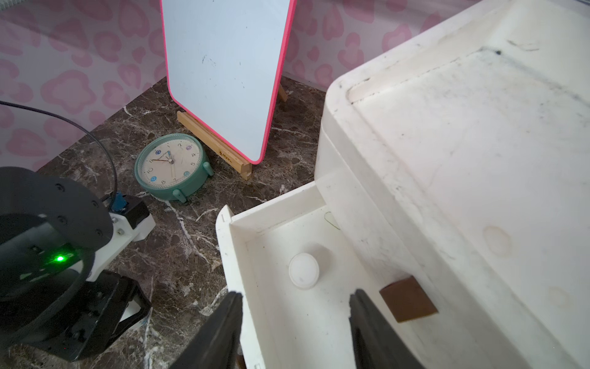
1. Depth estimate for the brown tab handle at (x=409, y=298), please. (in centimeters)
12.5
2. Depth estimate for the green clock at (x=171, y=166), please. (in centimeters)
38.7
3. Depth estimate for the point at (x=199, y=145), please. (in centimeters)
40.0
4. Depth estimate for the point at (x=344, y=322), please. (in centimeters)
22.2
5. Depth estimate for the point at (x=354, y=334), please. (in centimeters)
8.9
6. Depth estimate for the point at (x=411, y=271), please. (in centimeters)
12.2
